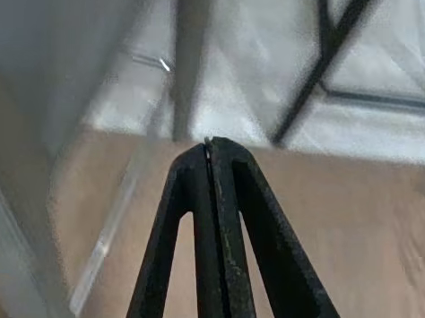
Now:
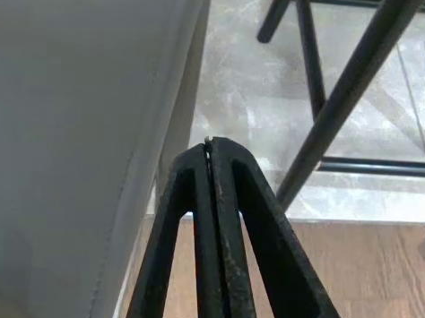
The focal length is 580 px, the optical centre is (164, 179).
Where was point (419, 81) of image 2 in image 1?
out of view
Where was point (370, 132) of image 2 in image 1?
[378, 75]
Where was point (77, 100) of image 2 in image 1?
out of view
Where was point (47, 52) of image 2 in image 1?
out of view
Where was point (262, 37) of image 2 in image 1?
out of view
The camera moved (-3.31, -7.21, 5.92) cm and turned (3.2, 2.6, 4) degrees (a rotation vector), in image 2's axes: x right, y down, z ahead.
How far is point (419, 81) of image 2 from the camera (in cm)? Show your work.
Same point in image 1: out of view, so can't triangulate
Depth ≈ 107.5 cm
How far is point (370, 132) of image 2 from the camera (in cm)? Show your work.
Same point in image 1: (378, 75)
Lens distortion: small
With the camera's turn undone = (378, 75) rotated by (-3.2, -2.6, -4) degrees = (340, 96)
Shift in y = 96 − 132 = -36 px
Pixels from centre = 96 − 179 = -83 px
Depth = (focal length × move down − pixels from centre × move ahead) ÷ shift = (580 × (-7.21) − (-83) × 5.92) ÷ (-36) = (-4181.8 − (-491.36)) ÷ (-36) = -3690.44 ÷ (-36) = 102.5 cm
